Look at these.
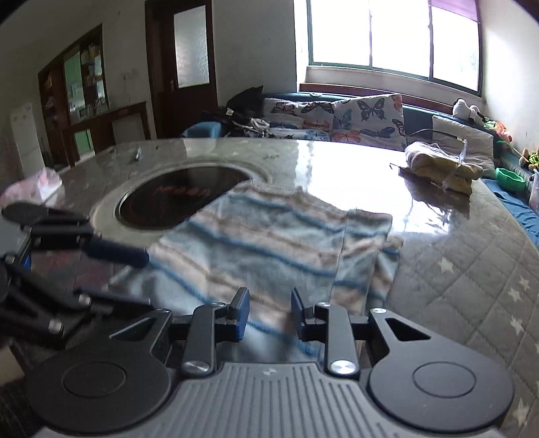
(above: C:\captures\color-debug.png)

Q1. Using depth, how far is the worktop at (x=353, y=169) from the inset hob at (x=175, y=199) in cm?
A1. 32.8 centimeters

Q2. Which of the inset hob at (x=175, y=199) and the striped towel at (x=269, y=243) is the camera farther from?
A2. the inset hob

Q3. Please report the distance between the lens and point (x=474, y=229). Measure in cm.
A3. 27.5 centimeters

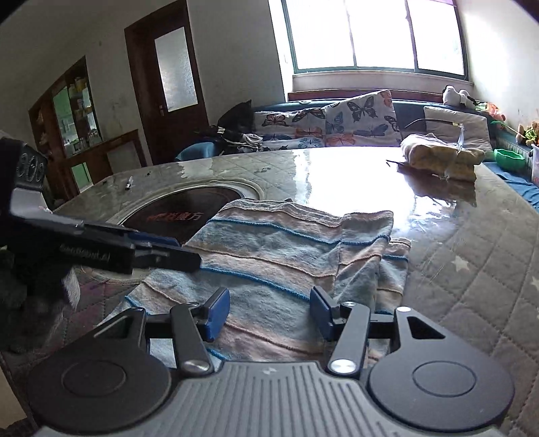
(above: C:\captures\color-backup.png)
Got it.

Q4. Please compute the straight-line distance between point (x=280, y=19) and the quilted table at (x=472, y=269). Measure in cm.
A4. 275.3 centimeters

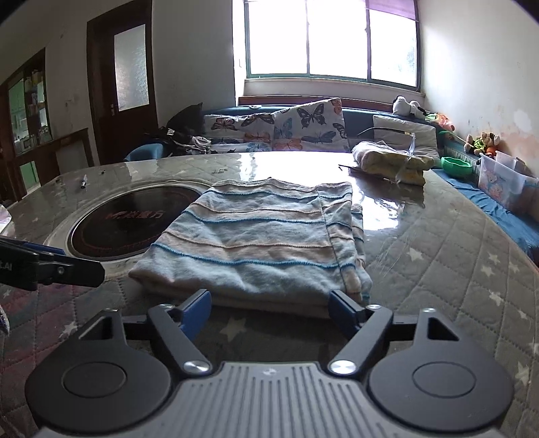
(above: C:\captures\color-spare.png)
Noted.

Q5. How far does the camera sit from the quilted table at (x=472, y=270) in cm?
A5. 21.6 centimeters

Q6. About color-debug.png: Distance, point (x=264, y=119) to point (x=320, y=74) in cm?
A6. 104.8 centimeters

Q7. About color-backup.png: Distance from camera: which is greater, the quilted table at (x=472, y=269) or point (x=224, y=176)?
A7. point (x=224, y=176)

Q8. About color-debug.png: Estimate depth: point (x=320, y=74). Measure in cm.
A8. 227.4 centimeters

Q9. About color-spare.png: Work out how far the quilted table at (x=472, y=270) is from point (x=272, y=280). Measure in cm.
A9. 23.4 centimeters

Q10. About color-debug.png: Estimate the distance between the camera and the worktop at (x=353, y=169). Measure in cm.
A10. 45.0 centimeters

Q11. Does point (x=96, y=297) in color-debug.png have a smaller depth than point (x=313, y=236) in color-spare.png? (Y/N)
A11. Y

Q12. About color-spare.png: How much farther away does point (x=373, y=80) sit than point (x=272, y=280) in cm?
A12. 214.2 centimeters

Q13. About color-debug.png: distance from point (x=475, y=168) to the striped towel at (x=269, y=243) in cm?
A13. 44.4 centimeters

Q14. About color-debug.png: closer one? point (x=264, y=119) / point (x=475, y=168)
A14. point (x=475, y=168)

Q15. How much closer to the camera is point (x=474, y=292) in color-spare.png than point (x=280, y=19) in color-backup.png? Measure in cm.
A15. 165.1 centimeters

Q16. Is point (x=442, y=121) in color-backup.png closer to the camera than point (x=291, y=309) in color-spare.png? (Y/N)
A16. N

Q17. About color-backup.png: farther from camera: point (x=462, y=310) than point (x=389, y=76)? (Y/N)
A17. N

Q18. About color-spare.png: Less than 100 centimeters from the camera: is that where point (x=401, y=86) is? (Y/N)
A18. N

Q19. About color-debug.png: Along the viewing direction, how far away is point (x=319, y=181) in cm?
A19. 40.0 centimeters

